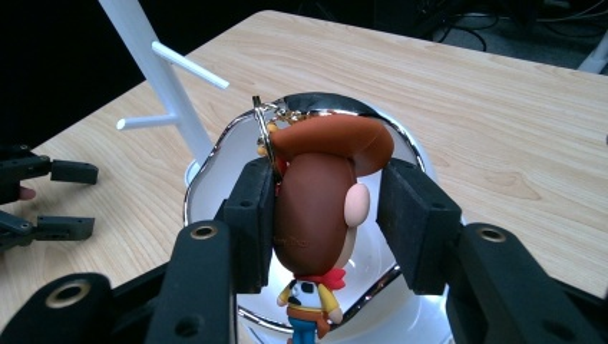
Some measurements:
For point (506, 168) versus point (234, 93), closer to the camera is point (506, 168).
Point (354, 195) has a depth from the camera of 90 mm.
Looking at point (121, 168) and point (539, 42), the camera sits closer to point (121, 168).
